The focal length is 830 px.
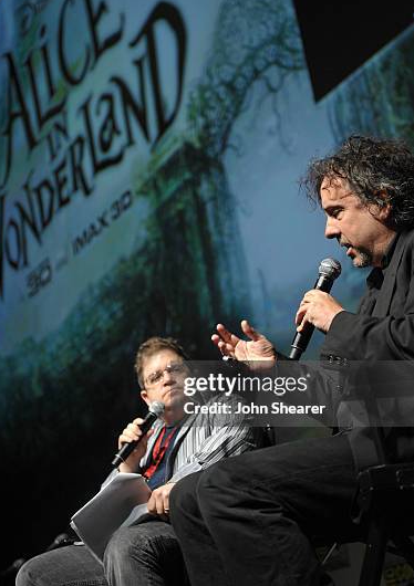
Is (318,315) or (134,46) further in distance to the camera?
(134,46)

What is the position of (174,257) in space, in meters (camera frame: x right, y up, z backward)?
(-0.14, 0.15, -3.44)

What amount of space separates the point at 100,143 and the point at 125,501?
8.04ft

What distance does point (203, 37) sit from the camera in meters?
3.37

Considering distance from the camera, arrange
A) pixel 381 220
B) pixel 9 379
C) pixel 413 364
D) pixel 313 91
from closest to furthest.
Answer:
1. pixel 413 364
2. pixel 381 220
3. pixel 313 91
4. pixel 9 379

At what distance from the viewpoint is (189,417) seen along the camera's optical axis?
7.80 ft

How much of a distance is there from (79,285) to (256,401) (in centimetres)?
232

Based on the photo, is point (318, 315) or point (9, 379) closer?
point (318, 315)

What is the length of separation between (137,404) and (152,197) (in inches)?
35.1

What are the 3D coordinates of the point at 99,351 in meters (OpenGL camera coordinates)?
(-0.50, -0.27, -3.86)

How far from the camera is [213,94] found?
128 inches

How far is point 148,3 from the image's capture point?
3.81m

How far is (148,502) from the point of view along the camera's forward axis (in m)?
2.07

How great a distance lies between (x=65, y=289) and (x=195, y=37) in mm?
1482

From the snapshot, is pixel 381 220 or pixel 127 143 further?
pixel 127 143

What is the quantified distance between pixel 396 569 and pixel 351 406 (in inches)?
28.6

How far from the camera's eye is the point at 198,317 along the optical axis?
3281mm

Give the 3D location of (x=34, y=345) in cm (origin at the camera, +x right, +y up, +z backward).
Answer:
(-93, -28, -449)

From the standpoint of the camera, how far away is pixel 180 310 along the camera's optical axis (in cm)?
338

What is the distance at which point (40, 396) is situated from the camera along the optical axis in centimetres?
432

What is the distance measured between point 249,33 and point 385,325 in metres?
1.82

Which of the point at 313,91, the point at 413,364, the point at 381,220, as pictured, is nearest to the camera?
the point at 413,364

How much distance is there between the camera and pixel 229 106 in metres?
3.12
